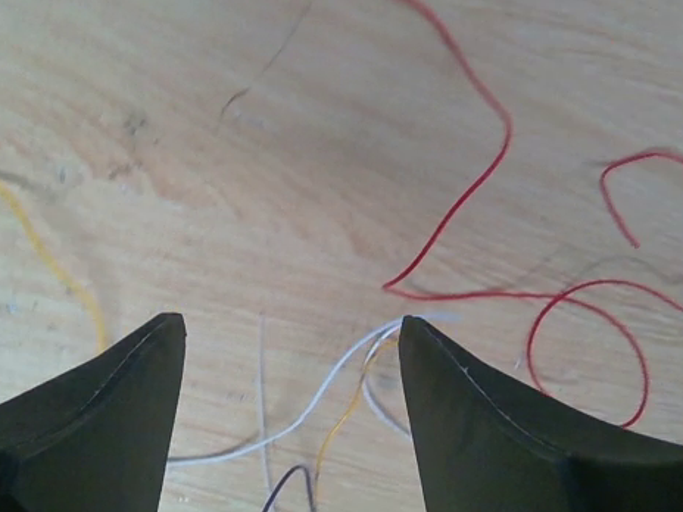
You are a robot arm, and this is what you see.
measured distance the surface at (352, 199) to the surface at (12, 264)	5.7 inches
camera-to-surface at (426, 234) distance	10.9 inches
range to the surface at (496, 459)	3.2 inches
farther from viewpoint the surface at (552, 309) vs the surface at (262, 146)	The surface at (552, 309)
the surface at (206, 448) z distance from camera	10.2 inches
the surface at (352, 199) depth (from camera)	10.4 inches
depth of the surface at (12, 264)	8.8 inches
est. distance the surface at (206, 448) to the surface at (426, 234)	5.6 inches
